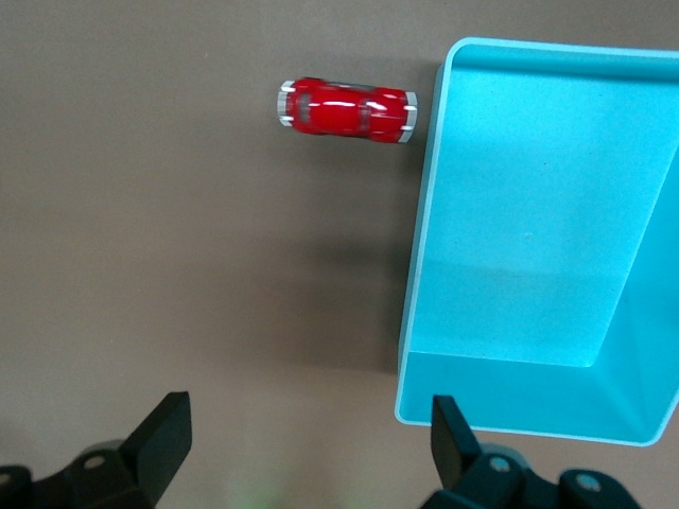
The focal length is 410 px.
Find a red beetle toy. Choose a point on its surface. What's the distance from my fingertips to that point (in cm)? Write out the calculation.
Where the fingertips would meet: pixel (315, 405), depth: about 16.4 cm
Red beetle toy: pixel (314, 106), depth: about 32.5 cm
Ahead = object depth - fingertip depth = 32.5 - 16.4 = 16.1 cm
Right of the fingertips: about -1.1 cm
Down from the fingertips: about -17.8 cm
Straight-line distance = sqrt(ahead^2 + right^2 + down^2) = sqrt(16.1^2 + (-1.1)^2 + (-17.8)^2) = 24.0 cm
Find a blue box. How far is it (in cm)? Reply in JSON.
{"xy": [541, 313], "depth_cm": 43.8}
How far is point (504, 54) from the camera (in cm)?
28.1
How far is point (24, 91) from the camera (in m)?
0.38
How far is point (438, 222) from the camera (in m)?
0.41
